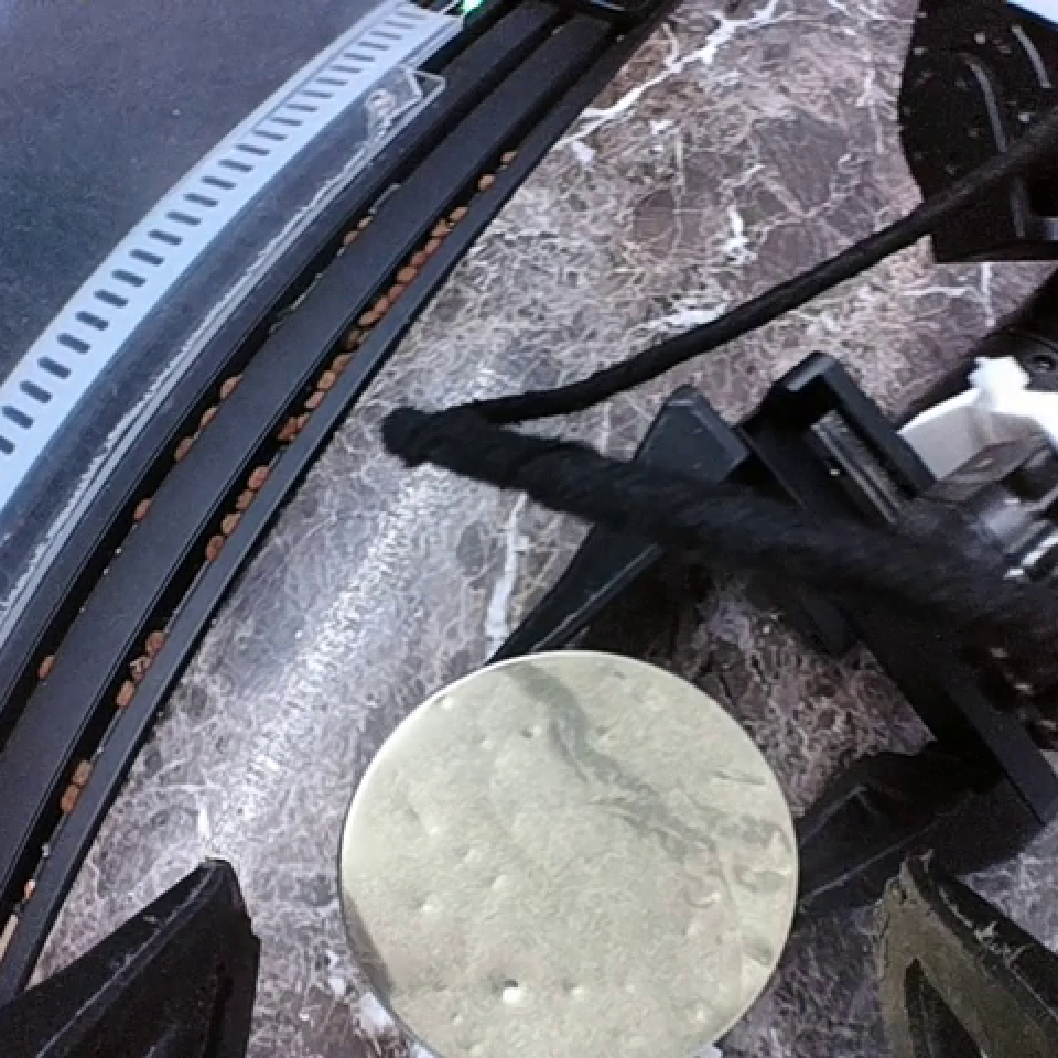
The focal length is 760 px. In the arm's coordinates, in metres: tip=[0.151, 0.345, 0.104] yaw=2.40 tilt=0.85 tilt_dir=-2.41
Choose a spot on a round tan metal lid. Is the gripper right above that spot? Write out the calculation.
Round tan metal lid: at (567, 858)
Spot straight below the gripper: (549, 897)
Offset right in the image: about 0.003 m
Offset up in the image: about 0.007 m
Image right, in the arm's axes = (cos(yaw), sin(yaw)) = (cos(2.40), sin(2.40)) = (-0.737, 0.675)
Image up, in the arm's axes = (-sin(yaw), cos(yaw)) = (-0.675, -0.737)
Move = offset right * image right + offset up * image up = 0.003 * (-0.737, 0.675) + 0.007 * (-0.675, -0.737) = (-0.007, -0.003) m
Target = tip + move = (0.151, 0.345) + (-0.007, -0.003) = (0.144, 0.342) m
Distance to move = sqrt((-0.007)^2 + (-0.003)^2) = 0.008 m
Lined up (within 0.02 m)? 0.008 < 0.02, so yes
